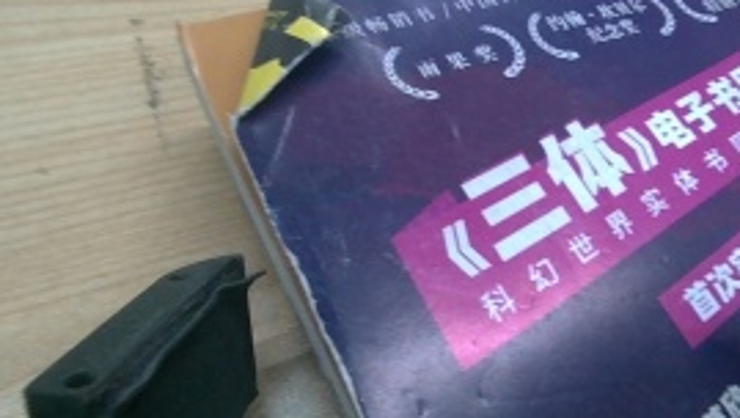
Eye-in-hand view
Prompt: Between the point at [284, 141] and the orange cover located at [218, 53], how far is it (cm)? Roughly is fine.
Response: 3 cm

Prompt: What's the distance to the point at [656, 347] from the camera position (cm)? Roughly is fine.
Response: 9 cm

Prompt: What is the distance between the camera and the orange cover located at [218, 53] (cm)? Roughly is fine.
Response: 12 cm

Prompt: Find the distance between the point at [513, 347] and the camera. I need it in cm. Roughly is fine.
Response: 9 cm

Prompt: Next, the distance between the point at [284, 334] and the point at [656, 347]. I need it in cm. Roughly is fine.
Response: 7 cm

